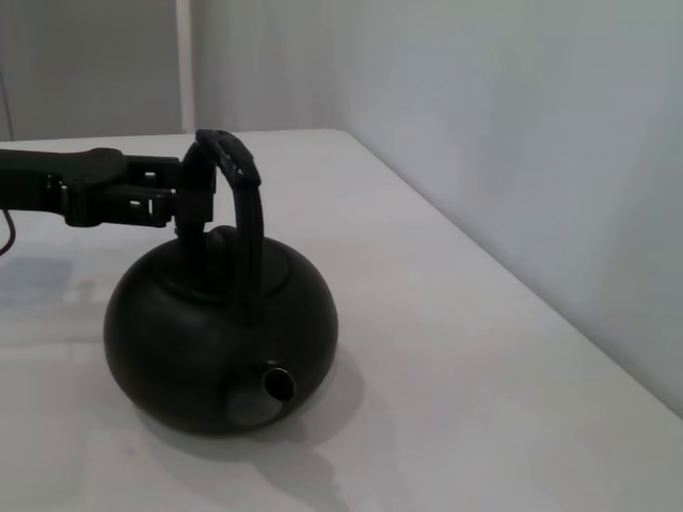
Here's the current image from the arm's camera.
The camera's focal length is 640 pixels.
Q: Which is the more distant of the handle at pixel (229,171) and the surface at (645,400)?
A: The surface at (645,400).
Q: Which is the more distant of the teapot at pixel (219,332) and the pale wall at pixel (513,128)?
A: The pale wall.
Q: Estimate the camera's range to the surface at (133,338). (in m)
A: 0.333 meters.
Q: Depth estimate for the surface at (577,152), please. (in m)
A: 0.469 meters.
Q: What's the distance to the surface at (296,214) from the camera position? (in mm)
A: 591 millimeters.
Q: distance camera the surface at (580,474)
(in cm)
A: 36.0 centimeters.
